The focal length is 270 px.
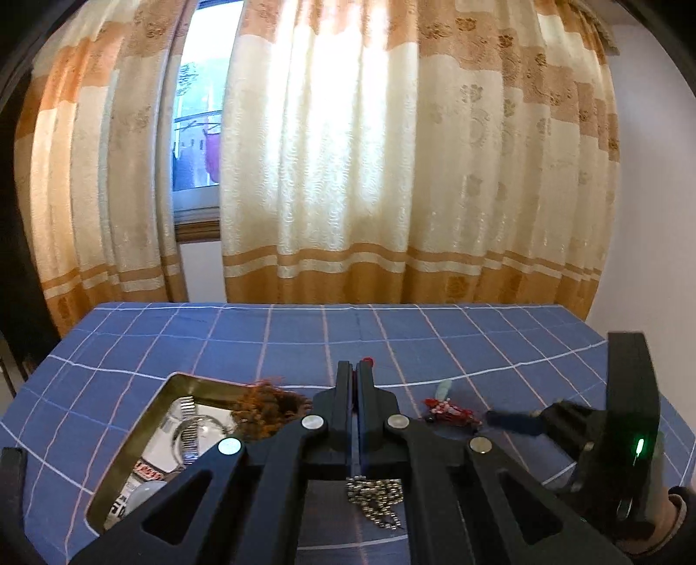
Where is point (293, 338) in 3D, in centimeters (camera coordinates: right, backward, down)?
(-8.2, -37.9, 5.6)

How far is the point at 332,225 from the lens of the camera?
2.328ft

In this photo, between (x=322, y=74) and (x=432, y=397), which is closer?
(x=432, y=397)

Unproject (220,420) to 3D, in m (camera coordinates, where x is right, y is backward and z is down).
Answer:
(-0.133, -0.230, 0.124)

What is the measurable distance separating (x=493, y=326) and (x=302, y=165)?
0.580 m

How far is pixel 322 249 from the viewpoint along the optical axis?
73.7 cm

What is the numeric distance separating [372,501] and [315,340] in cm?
24.4

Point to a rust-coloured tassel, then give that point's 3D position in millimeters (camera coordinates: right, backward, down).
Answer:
(266, 409), at (-65, -187, 84)

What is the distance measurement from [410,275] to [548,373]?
577 millimetres

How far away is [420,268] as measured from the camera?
82.3 cm

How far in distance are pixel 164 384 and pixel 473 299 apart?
942mm

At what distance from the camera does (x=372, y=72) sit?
559 millimetres

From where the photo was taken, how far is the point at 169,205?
0.631m

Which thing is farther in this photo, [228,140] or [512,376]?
[228,140]

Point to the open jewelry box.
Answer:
(131, 439)

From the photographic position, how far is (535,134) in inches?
28.05

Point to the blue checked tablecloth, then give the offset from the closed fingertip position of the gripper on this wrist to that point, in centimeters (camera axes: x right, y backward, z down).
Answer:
(435,335), offset (13.7, -28.0, 2.2)

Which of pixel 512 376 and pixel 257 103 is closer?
pixel 512 376

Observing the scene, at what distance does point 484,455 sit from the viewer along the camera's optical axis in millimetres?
57

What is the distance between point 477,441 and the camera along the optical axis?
0.063 m
